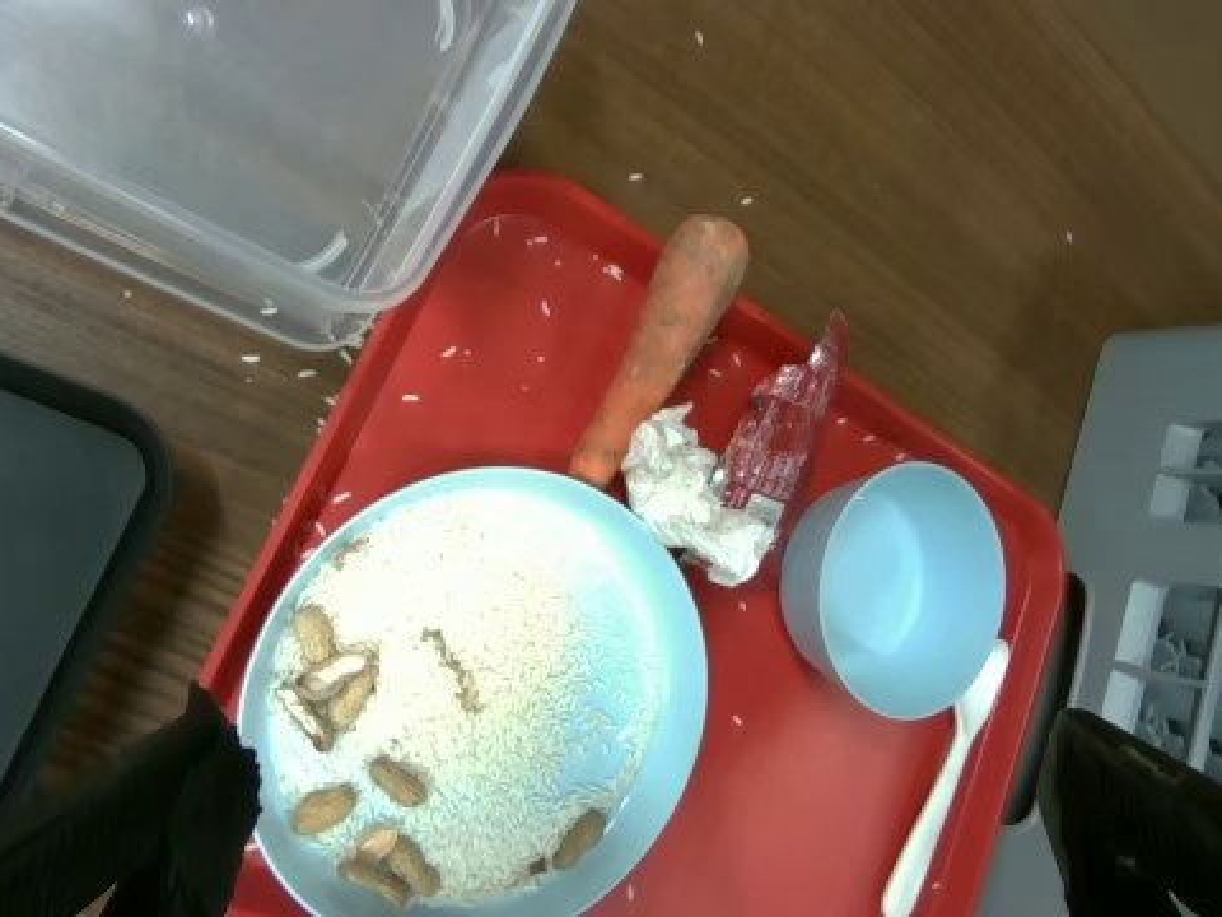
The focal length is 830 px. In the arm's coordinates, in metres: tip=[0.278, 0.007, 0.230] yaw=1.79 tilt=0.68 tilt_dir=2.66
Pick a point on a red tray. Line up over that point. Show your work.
Red tray: pixel (813, 775)
Where the gripper would land: (352, 575)
Error right in the picture ≈ 0.222 m
Error up in the picture ≈ -0.108 m
Picture right, in the arm's axes = (cos(yaw), sin(yaw)) = (cos(1.79), sin(1.79)) = (-0.217, 0.976)
Picture up, in the arm's axes = (-sin(yaw), cos(yaw)) = (-0.976, -0.217)
Move = error right · picture right + error up · picture up = 0.222 · (-0.217, 0.976) + (-0.108) · (-0.976, -0.217) = (0.057, 0.240) m
New position = tip + move = (0.278, 0.007) + (0.057, 0.240) = (0.335, 0.247) m
Distance to move = √(0.057² + 0.240²) = 0.247 m
Lined up to begin with (within 0.02 m)? 0.247 ≥ 0.02, so no
